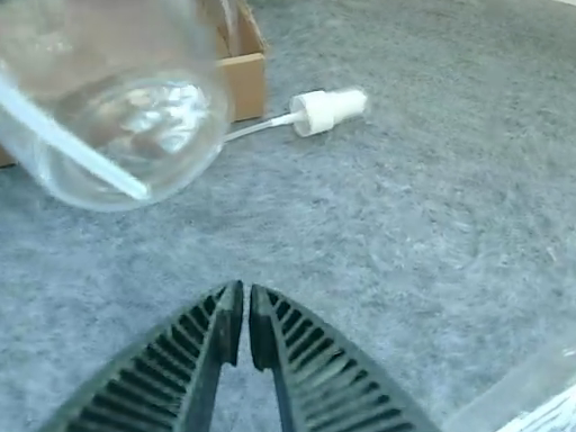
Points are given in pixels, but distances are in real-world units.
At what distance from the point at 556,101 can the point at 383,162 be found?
12.3 centimetres

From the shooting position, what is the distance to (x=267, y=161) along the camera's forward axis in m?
0.271

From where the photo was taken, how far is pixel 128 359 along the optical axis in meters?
0.096

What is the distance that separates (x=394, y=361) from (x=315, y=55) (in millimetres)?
208

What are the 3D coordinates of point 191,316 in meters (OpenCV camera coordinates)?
(-0.021, 0.022, 0.114)

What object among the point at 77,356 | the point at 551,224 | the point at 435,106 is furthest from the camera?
the point at 435,106

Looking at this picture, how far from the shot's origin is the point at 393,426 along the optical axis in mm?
83

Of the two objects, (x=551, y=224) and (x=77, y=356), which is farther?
(x=551, y=224)

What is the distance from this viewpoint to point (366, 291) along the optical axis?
0.223 metres

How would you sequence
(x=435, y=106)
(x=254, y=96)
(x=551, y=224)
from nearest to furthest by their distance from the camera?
(x=551, y=224)
(x=254, y=96)
(x=435, y=106)

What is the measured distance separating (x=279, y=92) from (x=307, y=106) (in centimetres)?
4.6

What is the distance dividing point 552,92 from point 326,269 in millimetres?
195

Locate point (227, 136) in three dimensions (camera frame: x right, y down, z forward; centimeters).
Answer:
(-3.4, -4.4, 28.0)

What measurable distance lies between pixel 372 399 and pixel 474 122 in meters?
0.241

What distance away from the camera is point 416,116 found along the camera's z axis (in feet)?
0.970

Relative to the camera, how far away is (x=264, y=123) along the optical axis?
28.5cm

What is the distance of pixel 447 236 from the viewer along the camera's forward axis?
0.797 feet

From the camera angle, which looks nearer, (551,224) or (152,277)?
(152,277)

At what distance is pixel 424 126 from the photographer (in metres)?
0.291

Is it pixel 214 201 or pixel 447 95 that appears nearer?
pixel 214 201

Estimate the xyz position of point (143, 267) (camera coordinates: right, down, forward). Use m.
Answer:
(-0.065, 0.023, 0.228)

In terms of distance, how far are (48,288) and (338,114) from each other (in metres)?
0.167

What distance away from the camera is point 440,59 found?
0.331m
